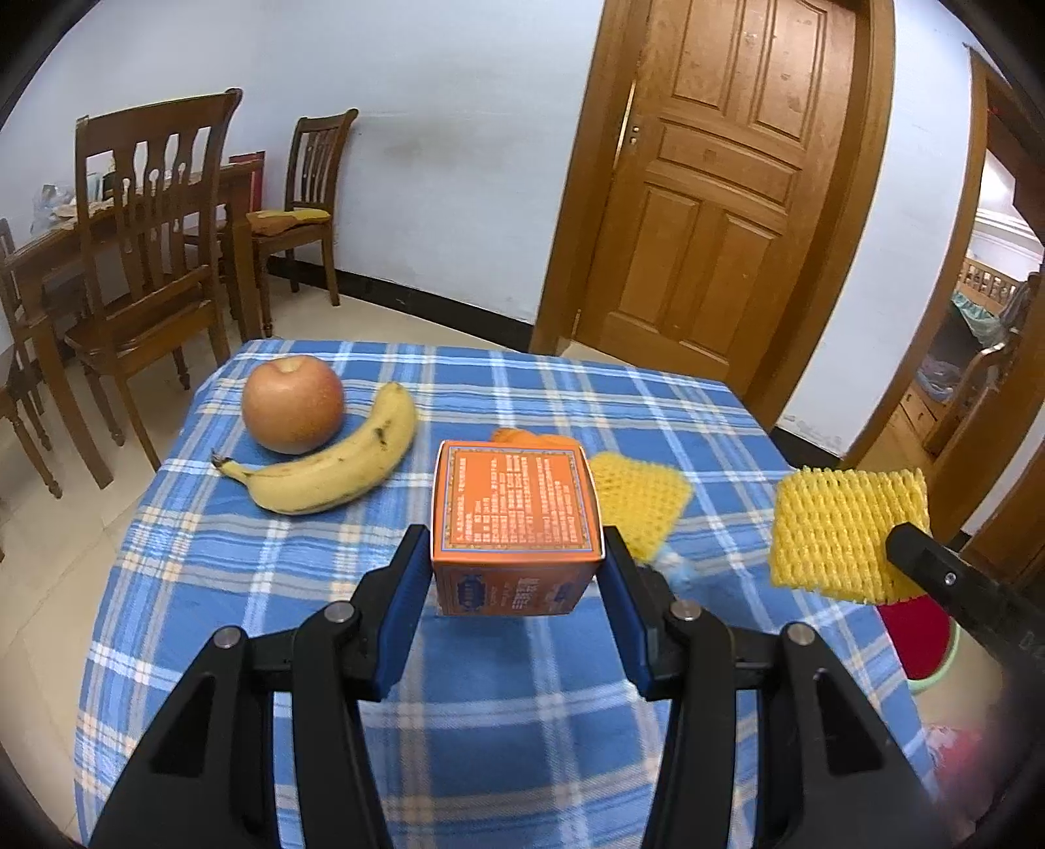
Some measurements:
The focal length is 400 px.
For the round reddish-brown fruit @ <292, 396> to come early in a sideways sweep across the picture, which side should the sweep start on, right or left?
Left
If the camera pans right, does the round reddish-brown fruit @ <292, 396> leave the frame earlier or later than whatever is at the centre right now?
Earlier
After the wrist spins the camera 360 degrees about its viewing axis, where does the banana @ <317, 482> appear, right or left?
Left
